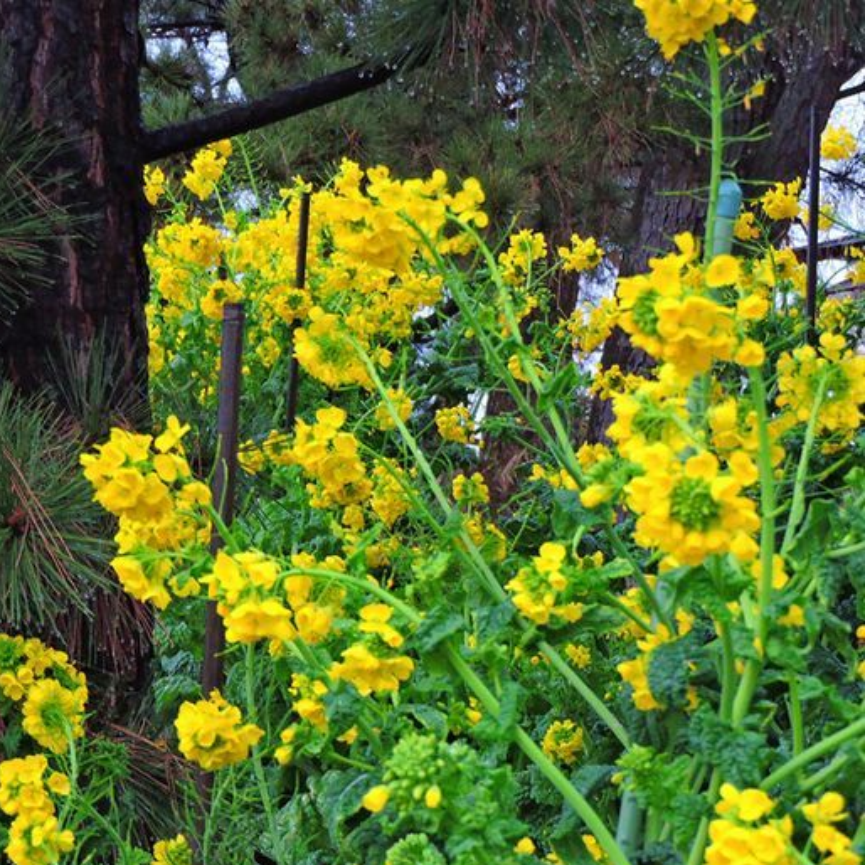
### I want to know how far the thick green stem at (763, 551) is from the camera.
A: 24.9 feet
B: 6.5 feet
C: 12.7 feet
B: 6.5 feet

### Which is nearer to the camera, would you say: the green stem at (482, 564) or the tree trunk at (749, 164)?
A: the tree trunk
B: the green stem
B: the green stem

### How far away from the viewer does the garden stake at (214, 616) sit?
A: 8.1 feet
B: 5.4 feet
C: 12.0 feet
A: 8.1 feet

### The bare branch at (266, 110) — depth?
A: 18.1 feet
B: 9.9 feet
B: 9.9 feet

